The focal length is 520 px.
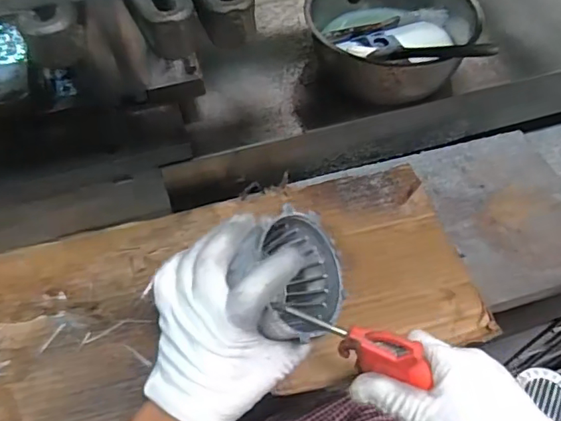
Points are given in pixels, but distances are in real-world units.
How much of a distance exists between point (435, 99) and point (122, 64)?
0.34m

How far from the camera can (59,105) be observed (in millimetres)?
480

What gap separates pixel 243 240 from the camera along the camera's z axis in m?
0.38

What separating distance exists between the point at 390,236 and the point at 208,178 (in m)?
0.21

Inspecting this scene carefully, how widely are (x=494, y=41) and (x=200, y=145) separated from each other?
0.40m

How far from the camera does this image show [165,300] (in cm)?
38.5

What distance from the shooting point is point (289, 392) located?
45.1 centimetres

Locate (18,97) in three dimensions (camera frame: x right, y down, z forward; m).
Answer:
(-0.236, -0.102, 0.467)

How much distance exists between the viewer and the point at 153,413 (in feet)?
1.20

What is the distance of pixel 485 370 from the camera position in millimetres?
363

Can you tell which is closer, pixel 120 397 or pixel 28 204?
pixel 120 397

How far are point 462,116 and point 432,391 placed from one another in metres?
0.37

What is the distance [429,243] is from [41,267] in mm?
387

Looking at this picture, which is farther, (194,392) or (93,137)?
(93,137)

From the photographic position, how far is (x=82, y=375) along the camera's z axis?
1.519 ft

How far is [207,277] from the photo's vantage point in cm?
36.2

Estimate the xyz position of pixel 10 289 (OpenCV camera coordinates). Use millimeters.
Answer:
(-258, 76, 505)

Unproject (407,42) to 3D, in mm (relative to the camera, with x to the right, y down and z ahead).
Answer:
(152, -200, 602)

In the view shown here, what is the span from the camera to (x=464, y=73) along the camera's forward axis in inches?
23.79

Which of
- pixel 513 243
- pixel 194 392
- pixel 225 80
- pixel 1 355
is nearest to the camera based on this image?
pixel 194 392

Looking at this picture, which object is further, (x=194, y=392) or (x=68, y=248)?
(x=68, y=248)

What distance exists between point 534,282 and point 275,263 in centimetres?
29.3

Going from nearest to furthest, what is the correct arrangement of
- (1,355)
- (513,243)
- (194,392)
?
1. (194,392)
2. (1,355)
3. (513,243)
